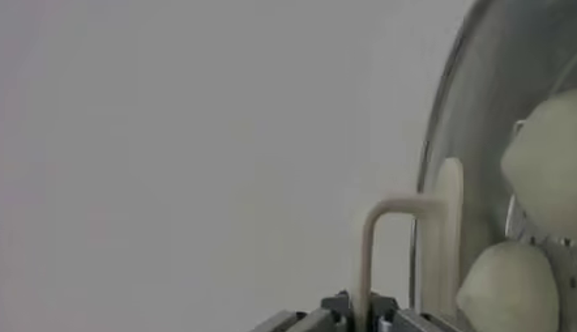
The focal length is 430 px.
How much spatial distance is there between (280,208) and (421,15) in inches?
11.14

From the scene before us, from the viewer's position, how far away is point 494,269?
0.852 ft

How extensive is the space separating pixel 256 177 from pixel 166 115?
120mm

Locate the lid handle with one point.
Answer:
(424, 247)

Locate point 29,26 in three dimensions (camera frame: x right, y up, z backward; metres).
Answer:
(-0.275, 0.147, -0.504)

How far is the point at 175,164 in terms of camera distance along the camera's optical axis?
0.502 meters

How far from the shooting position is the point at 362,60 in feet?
1.654

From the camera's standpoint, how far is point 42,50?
1.651 feet

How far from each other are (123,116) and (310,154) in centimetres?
21.0

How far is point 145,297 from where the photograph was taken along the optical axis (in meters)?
0.499

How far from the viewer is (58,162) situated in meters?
0.497

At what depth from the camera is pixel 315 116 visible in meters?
0.504

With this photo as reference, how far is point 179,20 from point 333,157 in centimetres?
23.0

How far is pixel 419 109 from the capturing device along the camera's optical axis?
50.0cm

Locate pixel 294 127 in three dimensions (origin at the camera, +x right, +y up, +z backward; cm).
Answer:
(0.8, 4.4, -50.6)
